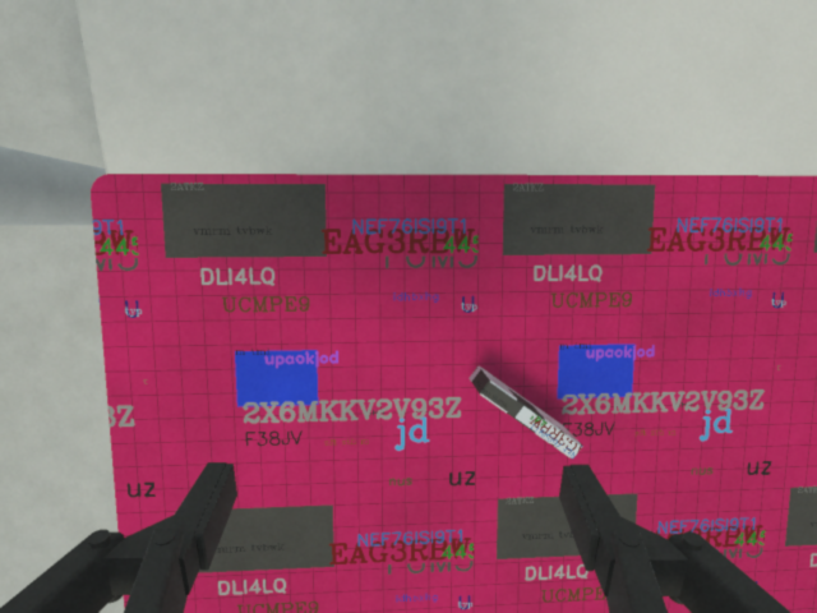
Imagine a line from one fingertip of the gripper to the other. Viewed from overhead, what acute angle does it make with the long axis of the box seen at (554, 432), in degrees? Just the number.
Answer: 35
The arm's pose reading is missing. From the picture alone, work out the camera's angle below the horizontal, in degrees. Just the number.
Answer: 81
